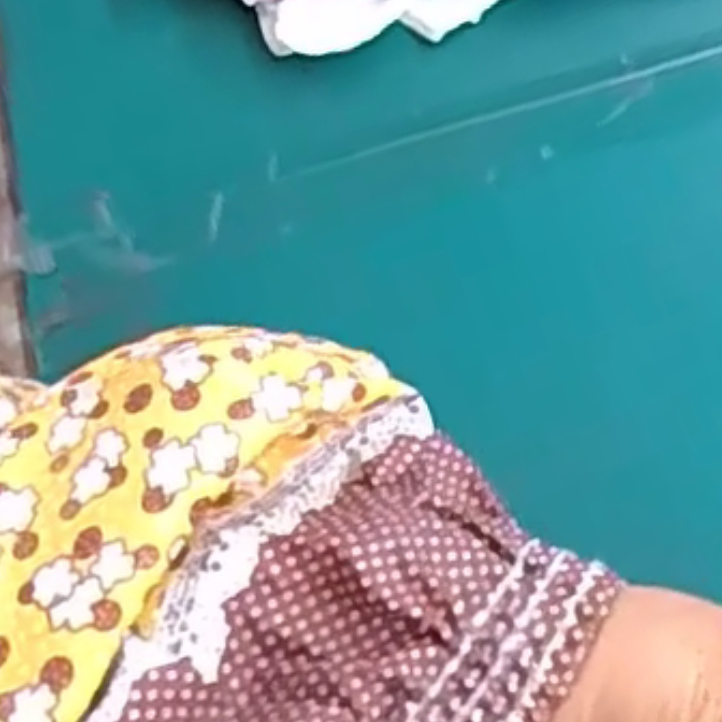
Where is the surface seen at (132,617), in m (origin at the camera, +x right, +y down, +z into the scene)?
(-0.037, 0.041, 0.217)

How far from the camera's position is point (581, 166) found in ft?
1.164

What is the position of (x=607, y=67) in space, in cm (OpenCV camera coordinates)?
(7.6, -9.1, 37.5)

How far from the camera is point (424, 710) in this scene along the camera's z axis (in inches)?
8.47

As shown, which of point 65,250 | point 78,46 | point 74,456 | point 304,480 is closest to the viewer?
point 74,456

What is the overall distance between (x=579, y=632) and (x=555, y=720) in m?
0.016

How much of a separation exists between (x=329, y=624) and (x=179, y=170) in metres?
0.178

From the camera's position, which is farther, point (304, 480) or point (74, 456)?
point (304, 480)

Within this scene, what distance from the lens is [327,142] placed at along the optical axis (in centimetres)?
36.7

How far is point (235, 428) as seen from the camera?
0.225 m

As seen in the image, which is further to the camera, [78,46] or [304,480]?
[78,46]

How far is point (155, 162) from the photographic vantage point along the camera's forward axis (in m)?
0.367

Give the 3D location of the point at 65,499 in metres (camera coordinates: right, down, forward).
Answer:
(-0.050, 0.023, 0.228)

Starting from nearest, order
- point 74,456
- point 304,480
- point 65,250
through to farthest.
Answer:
point 74,456, point 304,480, point 65,250

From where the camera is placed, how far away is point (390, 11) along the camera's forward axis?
38.8 centimetres

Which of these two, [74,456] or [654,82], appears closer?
[74,456]

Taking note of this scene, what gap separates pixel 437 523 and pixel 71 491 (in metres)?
0.065

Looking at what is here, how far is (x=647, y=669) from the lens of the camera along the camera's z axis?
0.222 metres

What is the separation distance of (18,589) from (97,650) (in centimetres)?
1.8

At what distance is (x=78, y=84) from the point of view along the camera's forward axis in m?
0.391

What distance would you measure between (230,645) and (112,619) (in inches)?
0.85

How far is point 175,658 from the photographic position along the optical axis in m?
0.220

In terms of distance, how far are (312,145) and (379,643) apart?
0.606ft
